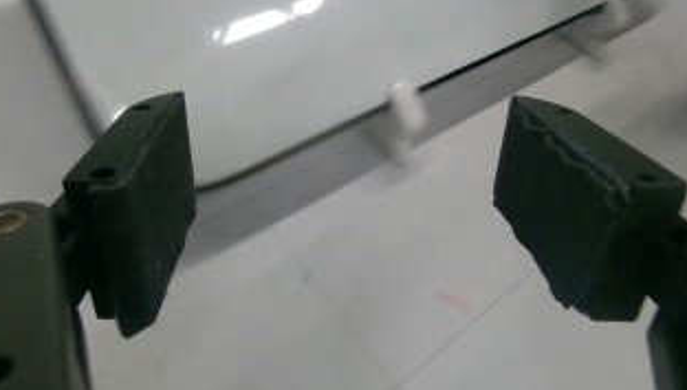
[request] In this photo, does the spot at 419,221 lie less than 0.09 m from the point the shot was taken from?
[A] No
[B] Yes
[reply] [A]
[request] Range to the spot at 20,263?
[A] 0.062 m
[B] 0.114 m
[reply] [A]
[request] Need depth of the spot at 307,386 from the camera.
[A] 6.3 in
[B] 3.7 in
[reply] [A]
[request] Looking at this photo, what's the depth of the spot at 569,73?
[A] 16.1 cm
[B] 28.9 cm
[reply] [B]
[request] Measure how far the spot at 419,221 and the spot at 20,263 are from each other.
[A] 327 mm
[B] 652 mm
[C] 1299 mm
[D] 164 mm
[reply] [D]
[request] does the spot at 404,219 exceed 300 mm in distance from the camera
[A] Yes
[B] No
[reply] [B]
